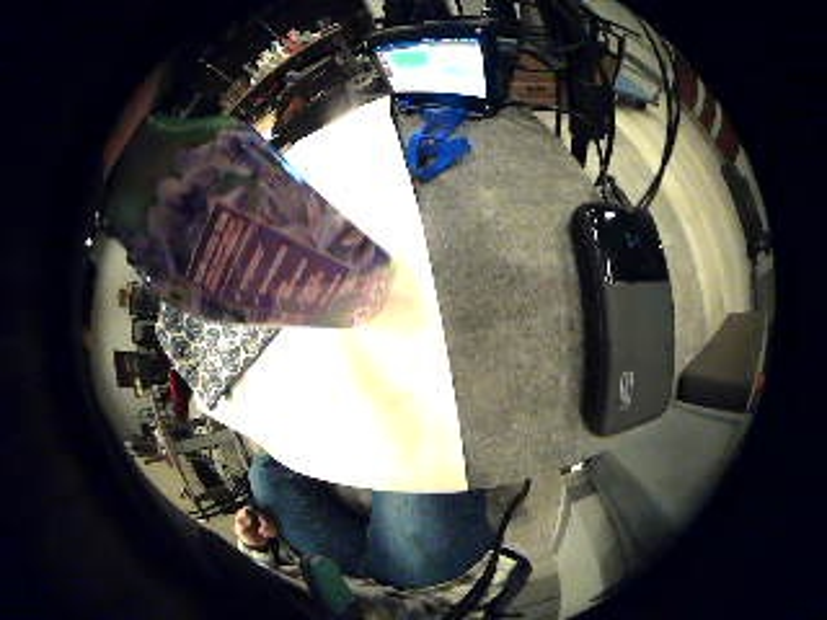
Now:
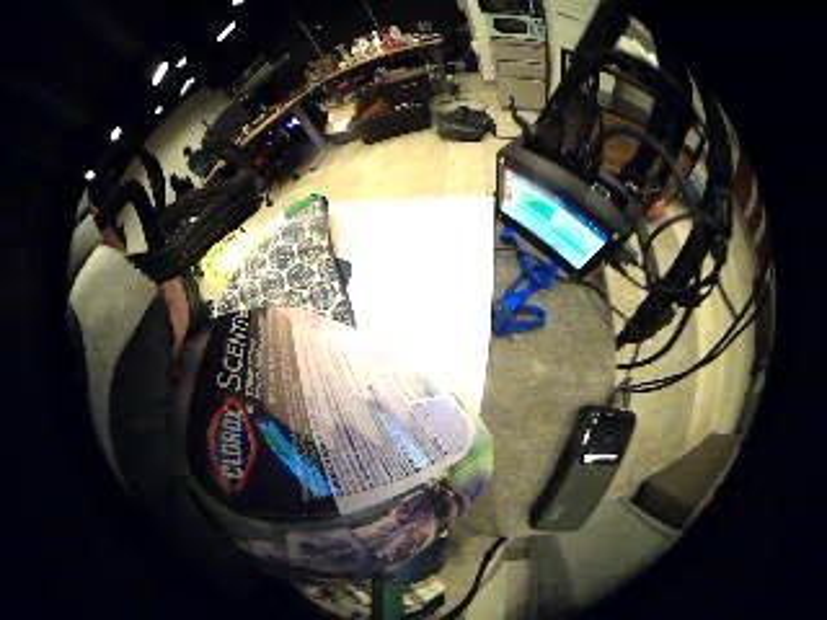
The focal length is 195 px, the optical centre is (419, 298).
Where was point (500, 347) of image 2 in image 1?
[428, 191]
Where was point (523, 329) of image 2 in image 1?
[449, 164]
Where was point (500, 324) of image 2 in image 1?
[418, 168]
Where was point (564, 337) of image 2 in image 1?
[503, 157]
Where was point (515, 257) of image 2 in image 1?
[419, 118]
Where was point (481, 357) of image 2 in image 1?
[406, 204]
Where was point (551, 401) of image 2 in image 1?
[525, 226]
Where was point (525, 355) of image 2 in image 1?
[464, 187]
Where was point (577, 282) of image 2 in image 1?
[495, 117]
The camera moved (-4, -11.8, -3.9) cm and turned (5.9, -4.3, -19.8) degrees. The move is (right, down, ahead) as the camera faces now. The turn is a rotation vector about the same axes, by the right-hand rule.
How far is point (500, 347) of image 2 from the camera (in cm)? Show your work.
In image 1: (428, 191)
Lens distortion: too large to triangulate
Depth ~ 19.6 cm
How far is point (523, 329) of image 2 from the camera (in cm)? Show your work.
In image 1: (449, 164)
Lens distortion: too large to triangulate
Depth ~ 19.0 cm
